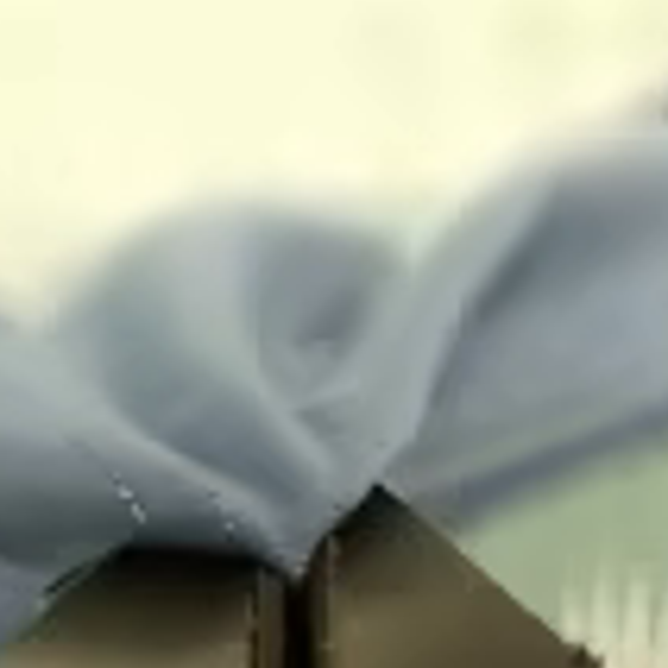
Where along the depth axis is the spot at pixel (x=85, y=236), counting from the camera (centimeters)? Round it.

46 cm

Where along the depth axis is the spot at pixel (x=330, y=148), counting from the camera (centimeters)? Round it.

52 cm

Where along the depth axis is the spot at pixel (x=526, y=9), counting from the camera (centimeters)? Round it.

58 cm

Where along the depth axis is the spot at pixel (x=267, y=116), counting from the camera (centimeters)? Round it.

50 cm

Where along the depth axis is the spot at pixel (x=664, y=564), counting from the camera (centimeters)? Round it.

60 cm

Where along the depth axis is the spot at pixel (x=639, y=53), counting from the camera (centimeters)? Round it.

62 cm

